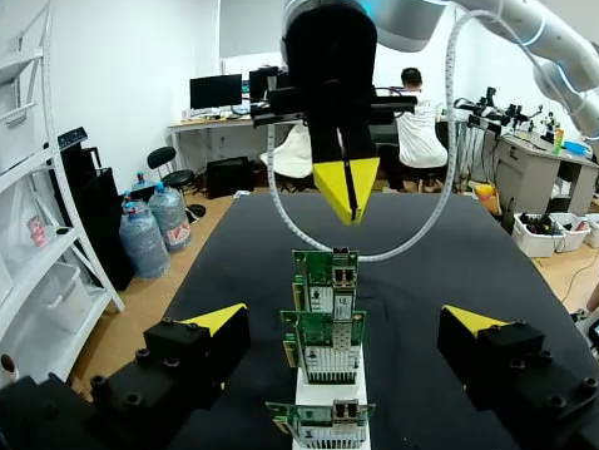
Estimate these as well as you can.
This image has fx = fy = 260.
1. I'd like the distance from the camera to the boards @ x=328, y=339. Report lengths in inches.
8.1 inches
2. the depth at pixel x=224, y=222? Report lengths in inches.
24.0 inches
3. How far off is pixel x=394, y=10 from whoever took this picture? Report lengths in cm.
20.1 centimetres
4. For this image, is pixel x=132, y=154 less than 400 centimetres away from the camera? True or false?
true
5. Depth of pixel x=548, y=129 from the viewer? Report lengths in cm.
172.8 centimetres
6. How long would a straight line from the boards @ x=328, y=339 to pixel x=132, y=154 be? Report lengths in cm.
235.7 centimetres
